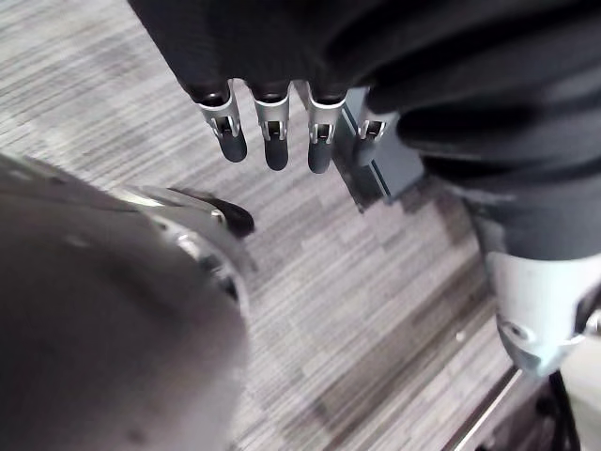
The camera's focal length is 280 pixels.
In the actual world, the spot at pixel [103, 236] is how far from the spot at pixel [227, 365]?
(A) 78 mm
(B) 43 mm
(A)
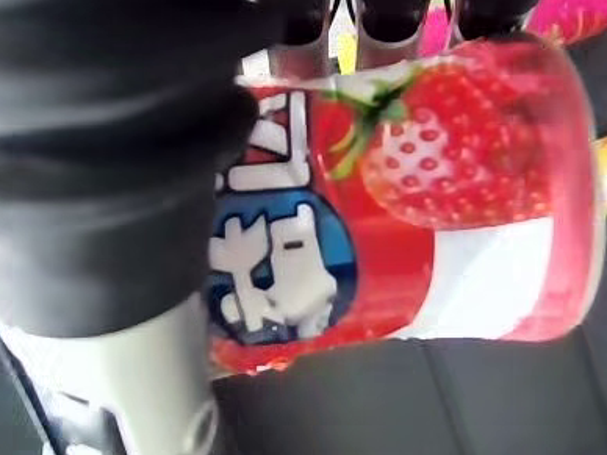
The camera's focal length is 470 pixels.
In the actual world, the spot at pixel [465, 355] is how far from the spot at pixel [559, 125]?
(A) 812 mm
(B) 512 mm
(B)
